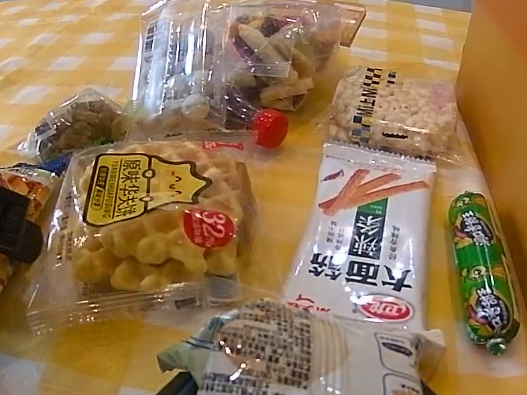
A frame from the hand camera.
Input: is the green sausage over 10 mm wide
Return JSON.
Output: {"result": true}
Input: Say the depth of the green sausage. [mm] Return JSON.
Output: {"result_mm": 197}
